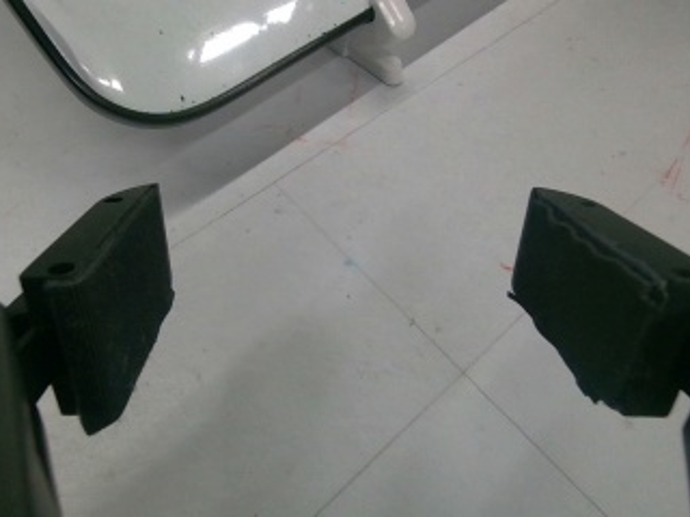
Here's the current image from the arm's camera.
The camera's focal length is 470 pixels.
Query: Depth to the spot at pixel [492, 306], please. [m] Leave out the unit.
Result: 0.157
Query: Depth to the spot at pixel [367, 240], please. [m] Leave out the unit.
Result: 0.166
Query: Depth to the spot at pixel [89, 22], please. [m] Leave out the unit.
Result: 0.134
